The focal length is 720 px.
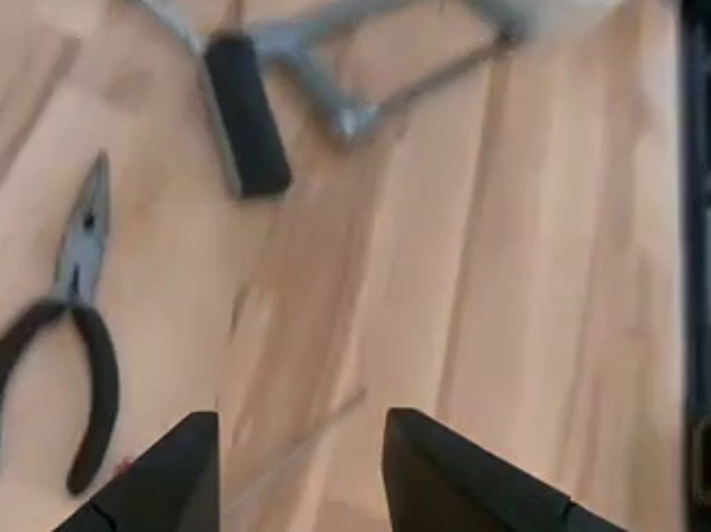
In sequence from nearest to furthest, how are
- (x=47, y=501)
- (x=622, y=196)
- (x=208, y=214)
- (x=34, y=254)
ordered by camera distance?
(x=47, y=501) → (x=34, y=254) → (x=208, y=214) → (x=622, y=196)

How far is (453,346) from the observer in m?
0.371

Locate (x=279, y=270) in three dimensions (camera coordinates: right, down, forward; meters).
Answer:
(-0.037, 0.002, 0.347)

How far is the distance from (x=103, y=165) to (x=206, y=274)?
0.230 ft

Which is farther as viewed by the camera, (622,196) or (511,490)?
(622,196)

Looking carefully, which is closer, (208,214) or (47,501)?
(47,501)

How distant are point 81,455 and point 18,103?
0.571 ft

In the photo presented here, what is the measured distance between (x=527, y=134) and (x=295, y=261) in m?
0.193

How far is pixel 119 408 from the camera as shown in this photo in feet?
0.925

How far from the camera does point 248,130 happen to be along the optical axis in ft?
1.169

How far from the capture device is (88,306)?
28.6cm

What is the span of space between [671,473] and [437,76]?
0.845ft

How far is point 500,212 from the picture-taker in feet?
1.408

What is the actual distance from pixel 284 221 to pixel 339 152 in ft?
0.197

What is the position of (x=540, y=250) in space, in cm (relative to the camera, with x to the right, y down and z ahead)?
(10.1, -0.8, 42.8)

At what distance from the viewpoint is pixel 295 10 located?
43.6 cm

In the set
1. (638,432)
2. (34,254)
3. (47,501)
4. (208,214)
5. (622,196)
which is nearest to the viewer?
(47,501)

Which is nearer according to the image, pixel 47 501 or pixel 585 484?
pixel 47 501

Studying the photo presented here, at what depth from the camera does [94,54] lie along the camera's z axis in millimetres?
360

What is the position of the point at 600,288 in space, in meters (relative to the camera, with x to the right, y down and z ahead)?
(0.135, 0.014, 0.434)

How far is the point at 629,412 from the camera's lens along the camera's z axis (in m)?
0.400

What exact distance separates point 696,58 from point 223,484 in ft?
1.614

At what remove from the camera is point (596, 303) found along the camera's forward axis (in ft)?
1.400
